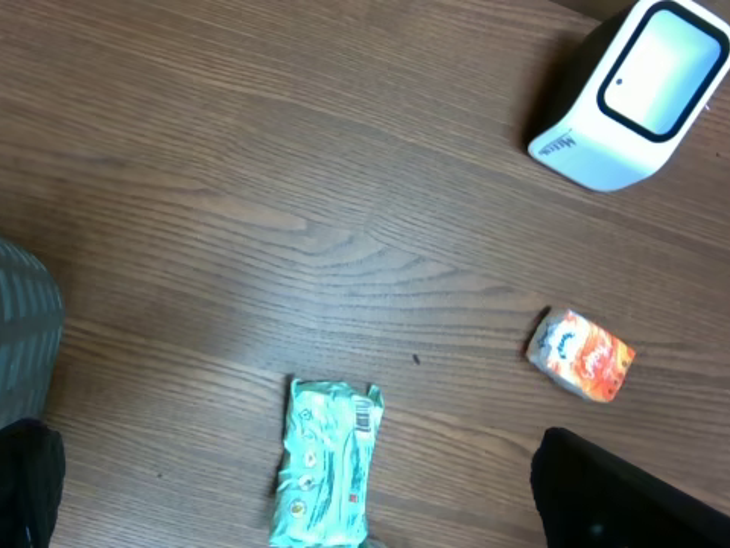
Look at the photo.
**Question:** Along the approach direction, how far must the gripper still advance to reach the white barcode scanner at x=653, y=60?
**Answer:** around 319 mm

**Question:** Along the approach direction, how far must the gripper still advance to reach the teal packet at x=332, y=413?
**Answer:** around 217 mm

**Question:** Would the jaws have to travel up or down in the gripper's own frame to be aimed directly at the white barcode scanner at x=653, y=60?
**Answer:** up

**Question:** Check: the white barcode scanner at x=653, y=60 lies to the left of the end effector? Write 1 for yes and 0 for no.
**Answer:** 0

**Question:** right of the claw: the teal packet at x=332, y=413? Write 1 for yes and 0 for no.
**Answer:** 1

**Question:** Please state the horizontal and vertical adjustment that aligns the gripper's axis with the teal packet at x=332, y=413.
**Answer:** right 30 mm and down 184 mm

